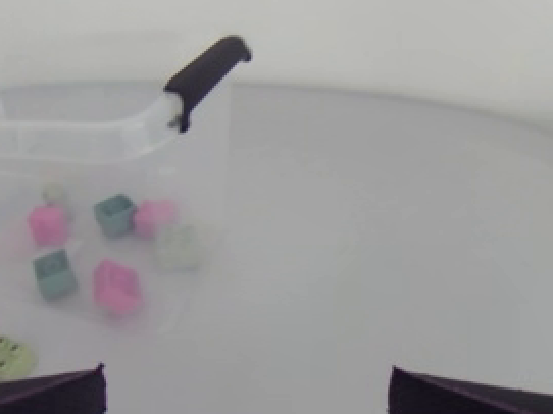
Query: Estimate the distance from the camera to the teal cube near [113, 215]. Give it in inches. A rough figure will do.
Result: ~10 in
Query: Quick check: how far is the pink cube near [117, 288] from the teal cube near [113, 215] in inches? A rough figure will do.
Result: ~3 in
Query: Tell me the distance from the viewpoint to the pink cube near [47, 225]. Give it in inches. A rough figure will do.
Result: ~11 in
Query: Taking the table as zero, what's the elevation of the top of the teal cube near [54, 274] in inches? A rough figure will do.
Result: ~3 in
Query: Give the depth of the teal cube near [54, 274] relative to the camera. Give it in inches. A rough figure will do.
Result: ~12 in
